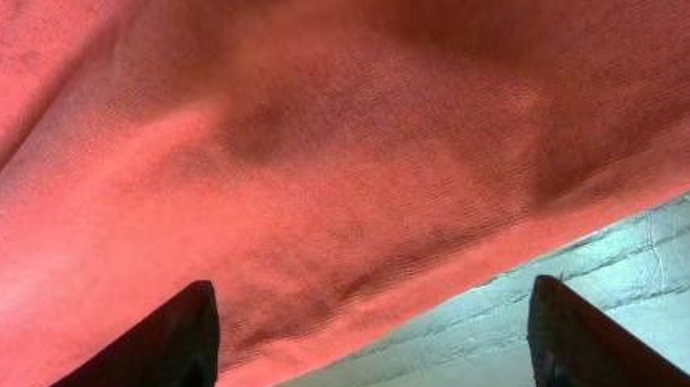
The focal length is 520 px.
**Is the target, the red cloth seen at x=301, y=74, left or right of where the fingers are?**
I'm going with left.

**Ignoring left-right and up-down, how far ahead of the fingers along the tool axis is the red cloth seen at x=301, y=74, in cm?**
Approximately 4.3 cm.

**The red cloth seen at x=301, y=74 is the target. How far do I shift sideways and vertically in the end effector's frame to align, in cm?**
Move the gripper 1.6 cm left and 3.3 cm up.

